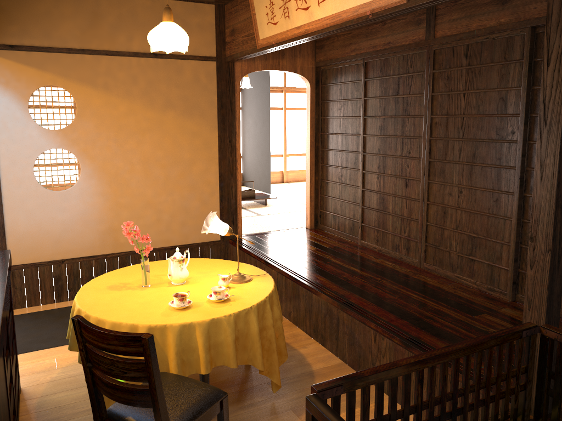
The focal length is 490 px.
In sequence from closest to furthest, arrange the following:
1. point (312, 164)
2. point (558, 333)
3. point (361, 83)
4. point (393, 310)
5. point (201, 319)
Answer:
1. point (558, 333)
2. point (201, 319)
3. point (393, 310)
4. point (361, 83)
5. point (312, 164)

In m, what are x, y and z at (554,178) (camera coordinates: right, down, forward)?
(1.17, -0.07, 2.08)

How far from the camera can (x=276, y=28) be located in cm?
417

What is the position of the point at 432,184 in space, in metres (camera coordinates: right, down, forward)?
(1.35, -0.11, 4.34)

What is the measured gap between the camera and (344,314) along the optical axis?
11.9ft

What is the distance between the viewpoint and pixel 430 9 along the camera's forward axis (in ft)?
13.7

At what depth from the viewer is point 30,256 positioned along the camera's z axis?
4.72 m

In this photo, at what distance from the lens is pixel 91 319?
2.81 metres

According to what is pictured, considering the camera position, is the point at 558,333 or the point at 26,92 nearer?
the point at 558,333

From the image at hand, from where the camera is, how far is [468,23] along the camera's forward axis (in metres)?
3.84

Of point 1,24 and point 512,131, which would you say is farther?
point 1,24

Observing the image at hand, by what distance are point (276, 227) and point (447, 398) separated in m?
4.42

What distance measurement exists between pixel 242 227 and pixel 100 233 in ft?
6.09

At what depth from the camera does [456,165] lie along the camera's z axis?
4.07m

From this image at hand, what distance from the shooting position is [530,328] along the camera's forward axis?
2.05 metres

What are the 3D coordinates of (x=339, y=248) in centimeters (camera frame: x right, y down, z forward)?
(64, 56, 524)

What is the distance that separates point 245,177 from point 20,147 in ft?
19.0

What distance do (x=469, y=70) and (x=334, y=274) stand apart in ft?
6.70

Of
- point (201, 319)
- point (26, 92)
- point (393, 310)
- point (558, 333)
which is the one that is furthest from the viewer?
point (26, 92)

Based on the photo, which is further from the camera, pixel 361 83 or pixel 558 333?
pixel 361 83

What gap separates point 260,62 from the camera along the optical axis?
5.54 m

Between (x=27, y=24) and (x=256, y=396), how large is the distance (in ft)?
12.5

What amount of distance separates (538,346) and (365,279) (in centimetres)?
204
